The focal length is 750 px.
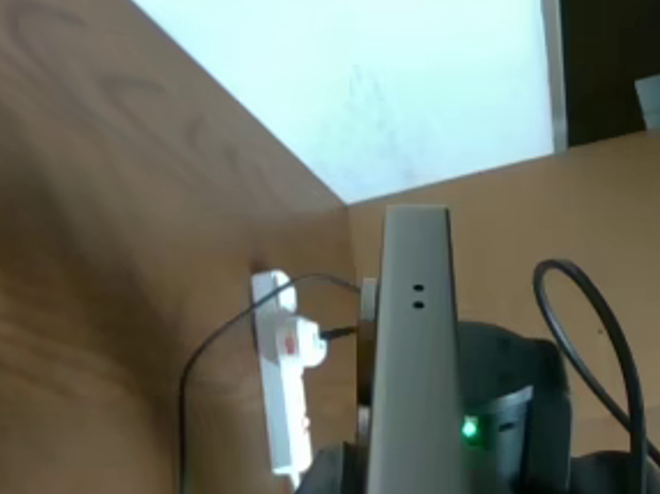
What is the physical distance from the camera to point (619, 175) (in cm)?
109.8

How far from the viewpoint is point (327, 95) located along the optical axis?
89.6cm

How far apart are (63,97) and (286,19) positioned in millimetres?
264

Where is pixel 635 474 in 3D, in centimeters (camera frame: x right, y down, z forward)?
(13.1, 9.8, 30.8)

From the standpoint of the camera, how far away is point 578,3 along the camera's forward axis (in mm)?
850

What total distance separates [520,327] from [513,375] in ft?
2.751

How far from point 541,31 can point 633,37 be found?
25.3 cm

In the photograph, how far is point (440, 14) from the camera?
0.757 meters

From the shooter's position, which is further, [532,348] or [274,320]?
[274,320]

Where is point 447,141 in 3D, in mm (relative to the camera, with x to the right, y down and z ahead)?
(173, -154, 1072)

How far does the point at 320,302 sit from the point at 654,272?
486 mm

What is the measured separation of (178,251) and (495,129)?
55.2 centimetres

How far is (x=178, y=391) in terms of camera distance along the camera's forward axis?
2.043 feet

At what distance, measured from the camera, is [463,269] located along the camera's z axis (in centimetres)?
115.5

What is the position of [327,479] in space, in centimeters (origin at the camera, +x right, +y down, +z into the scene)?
(0.0, 2.6, 8.4)

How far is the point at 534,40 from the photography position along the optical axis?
828 mm

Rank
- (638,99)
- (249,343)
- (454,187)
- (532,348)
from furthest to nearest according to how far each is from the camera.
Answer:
(454,187) → (638,99) → (249,343) → (532,348)

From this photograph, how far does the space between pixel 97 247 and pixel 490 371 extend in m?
0.354

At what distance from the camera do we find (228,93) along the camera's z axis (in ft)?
2.835

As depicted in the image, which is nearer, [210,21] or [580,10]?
[210,21]

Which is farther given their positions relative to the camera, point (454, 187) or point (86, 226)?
point (454, 187)

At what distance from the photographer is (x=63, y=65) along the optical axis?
56.0 centimetres

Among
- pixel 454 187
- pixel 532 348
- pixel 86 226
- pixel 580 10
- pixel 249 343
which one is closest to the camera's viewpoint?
pixel 532 348
